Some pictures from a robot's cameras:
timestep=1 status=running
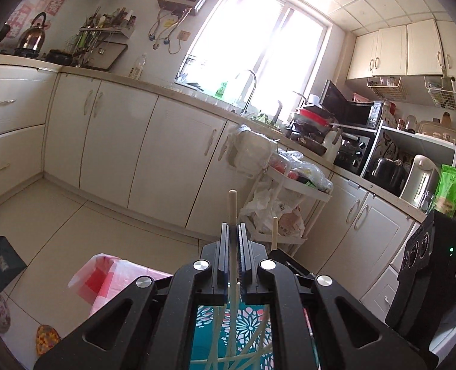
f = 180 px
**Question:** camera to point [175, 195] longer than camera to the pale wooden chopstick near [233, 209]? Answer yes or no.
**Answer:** Yes

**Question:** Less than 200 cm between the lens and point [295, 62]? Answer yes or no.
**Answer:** Yes

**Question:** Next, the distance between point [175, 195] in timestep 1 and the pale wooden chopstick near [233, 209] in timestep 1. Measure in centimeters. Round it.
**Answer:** Approximately 90 cm

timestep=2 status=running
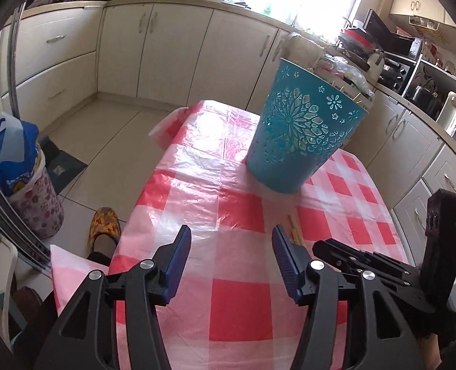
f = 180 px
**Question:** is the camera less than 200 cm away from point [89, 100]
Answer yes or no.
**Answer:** Yes

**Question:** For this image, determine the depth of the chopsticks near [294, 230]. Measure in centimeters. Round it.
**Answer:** Approximately 21 cm

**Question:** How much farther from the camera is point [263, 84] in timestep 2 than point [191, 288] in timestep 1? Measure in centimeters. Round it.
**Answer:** 89 cm

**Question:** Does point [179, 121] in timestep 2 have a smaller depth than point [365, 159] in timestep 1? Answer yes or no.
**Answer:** Yes

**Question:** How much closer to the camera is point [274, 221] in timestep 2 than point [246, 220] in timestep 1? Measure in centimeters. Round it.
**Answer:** 69 cm

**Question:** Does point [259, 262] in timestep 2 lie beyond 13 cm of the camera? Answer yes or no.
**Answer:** Yes

